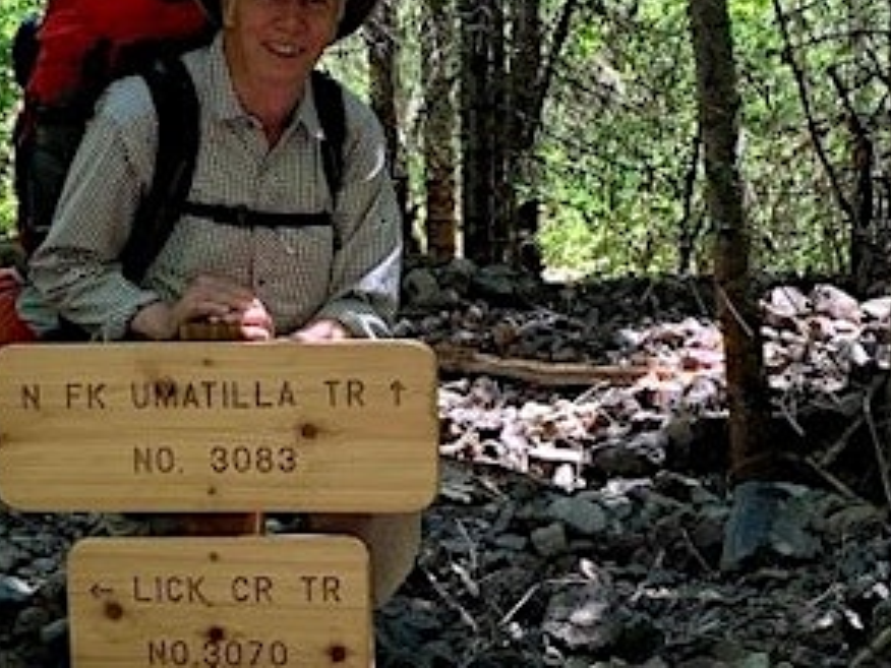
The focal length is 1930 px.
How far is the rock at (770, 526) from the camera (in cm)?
496.1
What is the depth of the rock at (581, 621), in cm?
441.8
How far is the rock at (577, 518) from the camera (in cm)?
538.1
